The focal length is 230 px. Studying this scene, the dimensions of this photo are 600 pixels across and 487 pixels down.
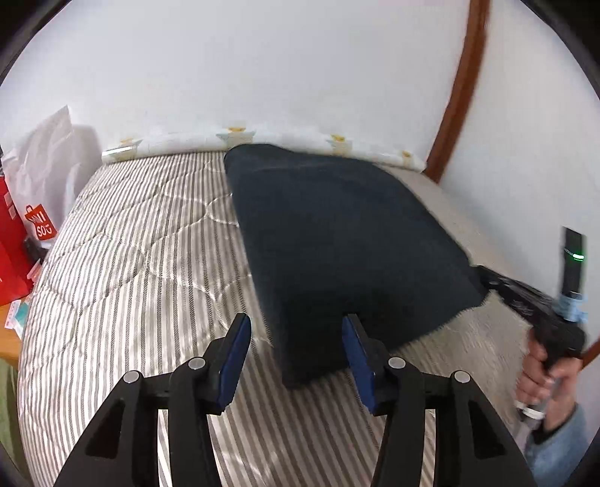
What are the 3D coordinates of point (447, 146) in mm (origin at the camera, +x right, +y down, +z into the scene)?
(526, -380, 592)

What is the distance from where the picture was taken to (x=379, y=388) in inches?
2.58

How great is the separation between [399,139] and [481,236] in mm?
375

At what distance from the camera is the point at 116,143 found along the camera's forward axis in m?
0.337

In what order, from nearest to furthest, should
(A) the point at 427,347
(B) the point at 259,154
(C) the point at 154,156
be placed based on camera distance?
(A) the point at 427,347 < (B) the point at 259,154 < (C) the point at 154,156

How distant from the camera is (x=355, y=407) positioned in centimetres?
14.8

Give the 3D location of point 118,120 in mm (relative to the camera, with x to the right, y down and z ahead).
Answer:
(-378, -296, 319)

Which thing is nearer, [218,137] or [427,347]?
[427,347]

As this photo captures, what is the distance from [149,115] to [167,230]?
32.5 centimetres

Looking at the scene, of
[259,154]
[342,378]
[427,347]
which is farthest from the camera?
[259,154]

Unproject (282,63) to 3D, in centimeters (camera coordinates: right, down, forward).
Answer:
(-2.4, -41.8, 36.5)

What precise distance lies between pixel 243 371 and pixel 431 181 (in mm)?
708

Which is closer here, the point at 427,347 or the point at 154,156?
the point at 427,347

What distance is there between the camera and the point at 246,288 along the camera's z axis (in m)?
0.213

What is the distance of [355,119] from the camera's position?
509 millimetres

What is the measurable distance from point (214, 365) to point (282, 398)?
102 millimetres

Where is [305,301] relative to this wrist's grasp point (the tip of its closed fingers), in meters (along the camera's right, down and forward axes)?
(0.008, -0.005, 0.021)

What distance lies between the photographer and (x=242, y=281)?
21.7cm

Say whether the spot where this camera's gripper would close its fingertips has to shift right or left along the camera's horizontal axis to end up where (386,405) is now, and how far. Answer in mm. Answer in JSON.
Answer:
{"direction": "right", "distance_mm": 31}

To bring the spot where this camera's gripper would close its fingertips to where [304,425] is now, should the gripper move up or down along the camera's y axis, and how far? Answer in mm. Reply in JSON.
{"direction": "down", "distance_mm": 88}

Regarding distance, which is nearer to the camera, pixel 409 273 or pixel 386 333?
pixel 386 333

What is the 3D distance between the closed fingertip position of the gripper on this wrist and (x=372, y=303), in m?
0.062

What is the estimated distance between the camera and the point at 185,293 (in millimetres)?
197

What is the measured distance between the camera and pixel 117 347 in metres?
0.143

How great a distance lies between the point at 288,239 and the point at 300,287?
47 mm

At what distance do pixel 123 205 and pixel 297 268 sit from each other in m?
0.290

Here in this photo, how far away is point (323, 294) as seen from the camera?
0.509 ft
